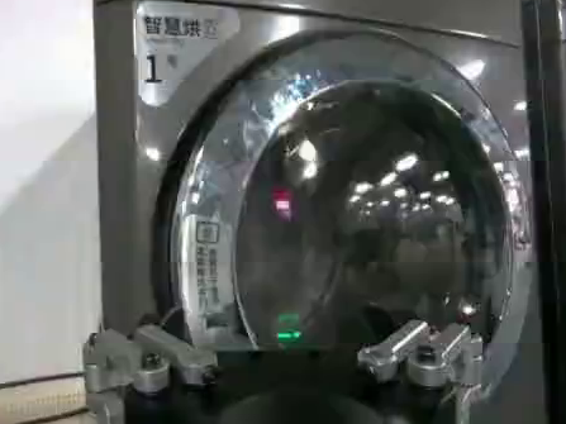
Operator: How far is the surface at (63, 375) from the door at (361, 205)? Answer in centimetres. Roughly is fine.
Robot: 93
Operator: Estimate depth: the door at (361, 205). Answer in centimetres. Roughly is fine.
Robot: 61
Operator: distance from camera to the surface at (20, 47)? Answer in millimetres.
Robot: 1103
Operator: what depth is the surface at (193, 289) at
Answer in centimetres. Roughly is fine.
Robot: 46
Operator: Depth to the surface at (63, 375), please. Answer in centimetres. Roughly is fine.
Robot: 106
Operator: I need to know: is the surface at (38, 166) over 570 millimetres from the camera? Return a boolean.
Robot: True
